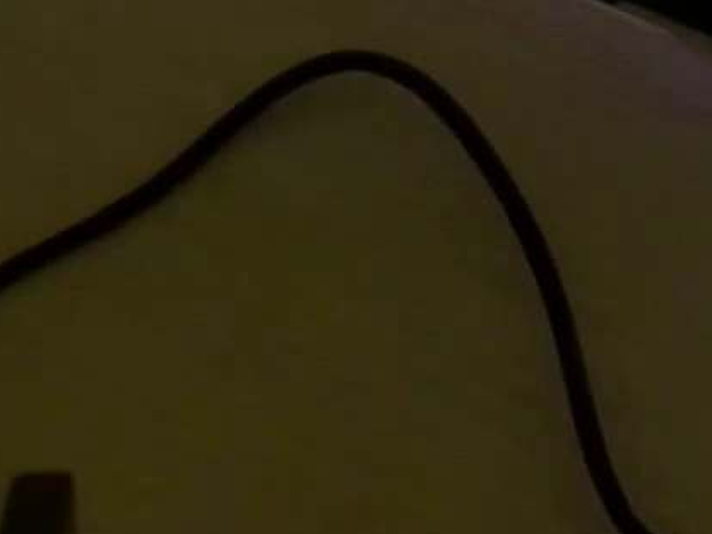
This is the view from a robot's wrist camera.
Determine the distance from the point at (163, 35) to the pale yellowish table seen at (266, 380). About 136 millimetres.
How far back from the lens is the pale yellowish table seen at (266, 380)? About 450 millimetres.
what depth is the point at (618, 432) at About 440 millimetres.
